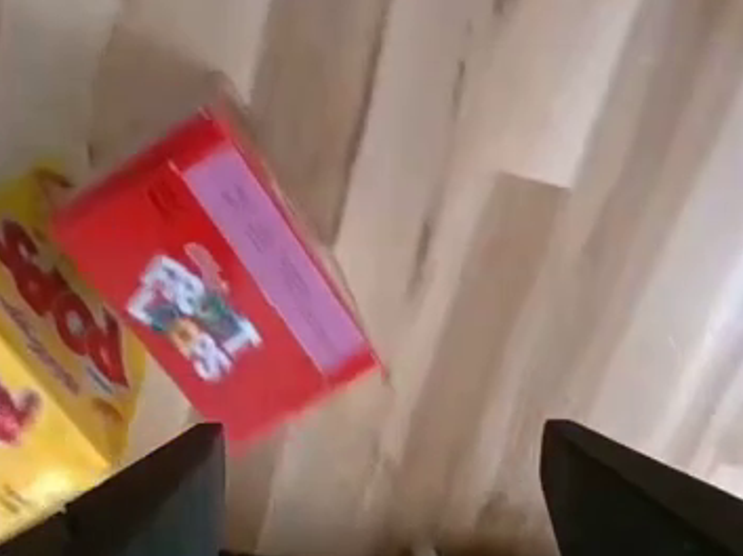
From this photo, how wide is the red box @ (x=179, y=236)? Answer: 0.042m
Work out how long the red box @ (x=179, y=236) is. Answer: 0.066m
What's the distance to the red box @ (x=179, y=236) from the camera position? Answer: 0.142m
